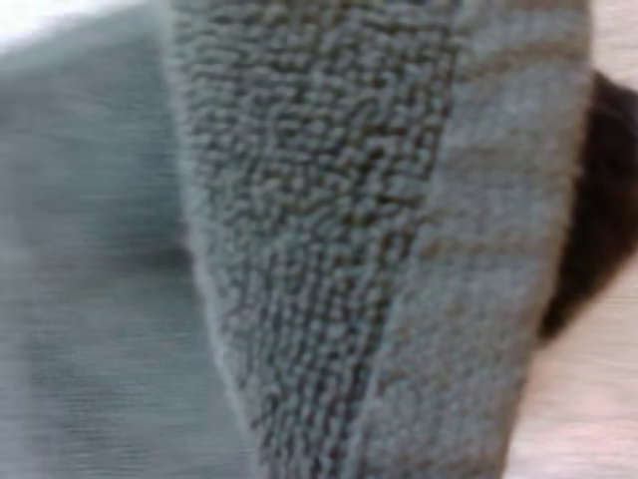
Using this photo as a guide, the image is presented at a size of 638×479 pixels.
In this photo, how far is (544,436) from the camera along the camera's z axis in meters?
0.206

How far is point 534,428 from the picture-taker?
206 mm

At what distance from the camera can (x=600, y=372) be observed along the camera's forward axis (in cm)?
20.0

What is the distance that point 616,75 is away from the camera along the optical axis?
178mm

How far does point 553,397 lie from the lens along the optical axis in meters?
0.203

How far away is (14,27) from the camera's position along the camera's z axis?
18.2 centimetres

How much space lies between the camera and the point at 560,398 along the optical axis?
203 millimetres

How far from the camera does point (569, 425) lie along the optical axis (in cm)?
20.5

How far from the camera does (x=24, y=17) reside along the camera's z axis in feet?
0.591
